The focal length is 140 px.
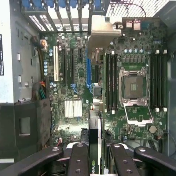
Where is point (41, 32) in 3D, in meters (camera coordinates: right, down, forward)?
(-0.117, -0.139, 0.364)

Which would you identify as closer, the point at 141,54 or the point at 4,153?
the point at 4,153

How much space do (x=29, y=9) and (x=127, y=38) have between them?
0.236m

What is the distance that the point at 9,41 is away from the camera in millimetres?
224

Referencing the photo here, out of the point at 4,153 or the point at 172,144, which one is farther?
the point at 172,144

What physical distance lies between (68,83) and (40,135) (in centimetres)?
14.6

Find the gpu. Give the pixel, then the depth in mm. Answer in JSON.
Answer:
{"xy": [94, 139], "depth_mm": 131}

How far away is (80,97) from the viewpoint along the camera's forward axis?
14.63 inches

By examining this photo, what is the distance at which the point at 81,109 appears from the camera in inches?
14.51

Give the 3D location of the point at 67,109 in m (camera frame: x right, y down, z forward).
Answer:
(-0.052, 0.055, 0.368)

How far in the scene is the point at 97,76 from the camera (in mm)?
371

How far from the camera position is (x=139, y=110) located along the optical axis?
0.379m

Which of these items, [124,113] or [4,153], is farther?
[124,113]

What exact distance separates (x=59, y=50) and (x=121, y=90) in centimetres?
18.7

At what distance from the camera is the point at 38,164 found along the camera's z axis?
0.081m

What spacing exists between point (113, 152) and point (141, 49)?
333 mm

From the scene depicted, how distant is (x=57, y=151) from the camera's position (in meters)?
0.093

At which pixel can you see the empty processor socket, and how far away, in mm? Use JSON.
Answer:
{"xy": [133, 86], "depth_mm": 375}

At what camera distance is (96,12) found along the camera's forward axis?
0.864 ft
